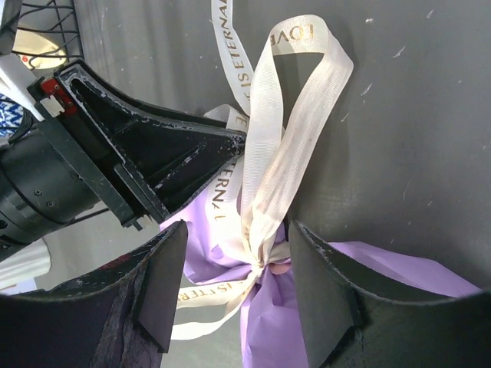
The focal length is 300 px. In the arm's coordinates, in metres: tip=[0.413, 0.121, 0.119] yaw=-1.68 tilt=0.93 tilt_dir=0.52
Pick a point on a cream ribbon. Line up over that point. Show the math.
Cream ribbon: pixel (268, 174)
Spot straight below the gripper: (321, 196)
Error right in the image ≈ -0.018 m
Error up in the image ≈ 0.019 m
Image right, in the arm's axes = (cos(yaw), sin(yaw)) = (cos(-1.68), sin(-1.68)) = (-0.109, -0.994)
Image up, in the arm's axes = (-sin(yaw), cos(yaw)) = (0.994, -0.109)
Move = error right × image right + error up × image up = -0.018 × (-0.109, -0.994) + 0.019 × (0.994, -0.109) = (0.021, 0.016) m
New position = tip + move = (0.413, 0.121) + (0.021, 0.016) = (0.434, 0.137) m
Distance to move = √(0.021² + 0.016²) = 0.026 m
Lined up before moving (within 0.02 m)? 0.026 ≥ 0.02, so no
